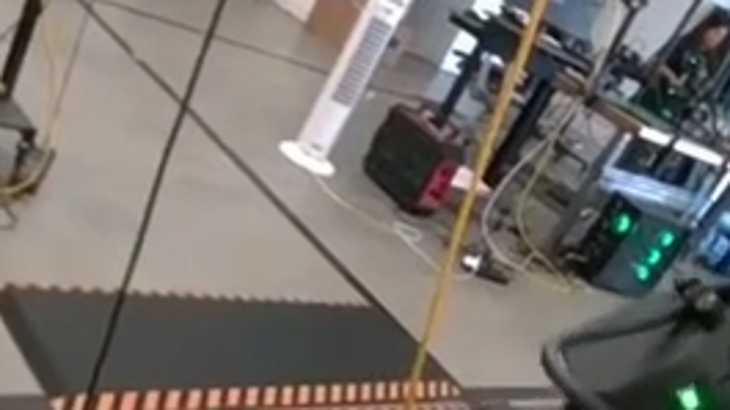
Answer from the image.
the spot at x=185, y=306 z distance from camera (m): 2.46
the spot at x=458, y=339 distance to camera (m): 3.15
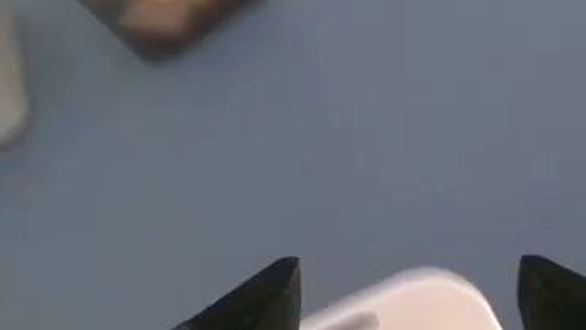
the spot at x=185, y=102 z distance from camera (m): 0.40
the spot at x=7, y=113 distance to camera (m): 0.43
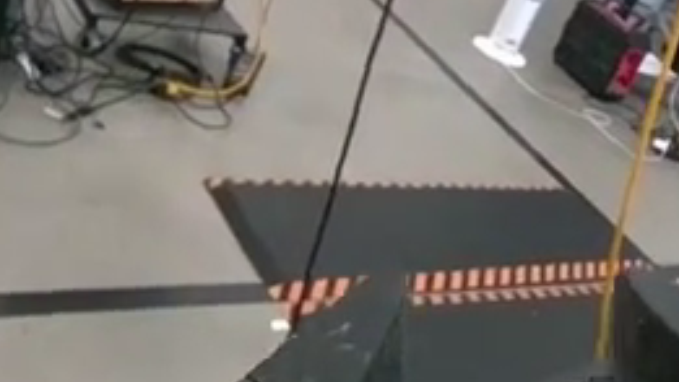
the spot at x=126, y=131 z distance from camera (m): 2.37
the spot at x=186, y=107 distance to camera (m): 2.59
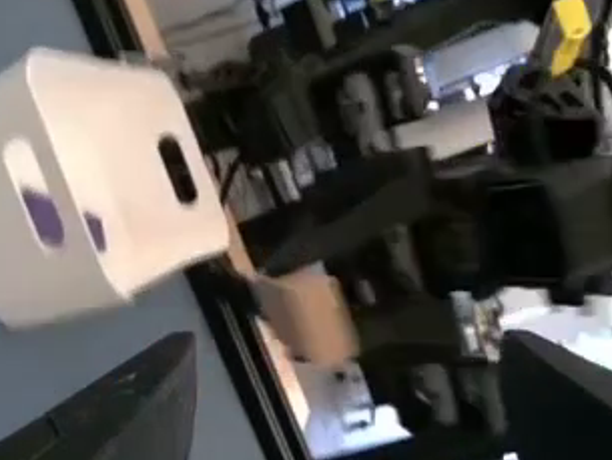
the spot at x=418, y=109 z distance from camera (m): 0.30
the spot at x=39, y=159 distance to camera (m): 0.32
